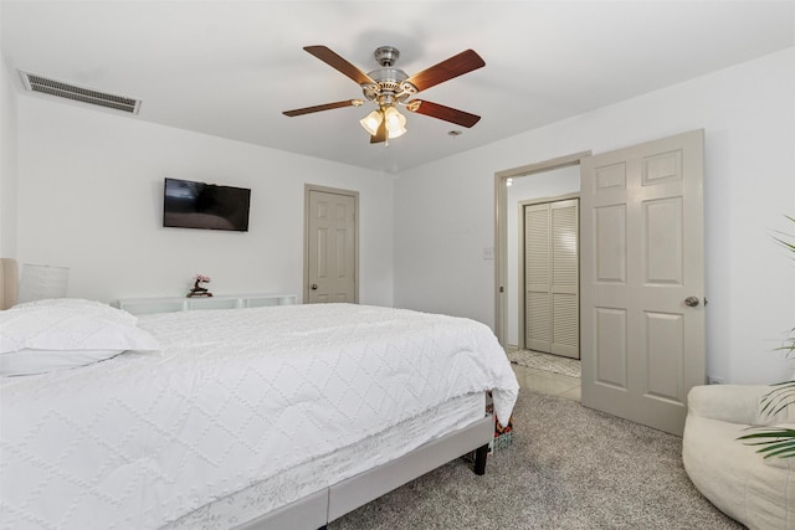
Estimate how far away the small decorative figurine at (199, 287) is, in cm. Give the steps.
Opposite edges: (186, 295), (213, 295)
Actual span ≈ 25.3 cm
Span in the image = 213 − 186 = 27 px
Focal length ≈ 380 px
Distance from the camera = focal length × actual span / span in the image = 380 × 25.3 / 27 = 356.1 cm
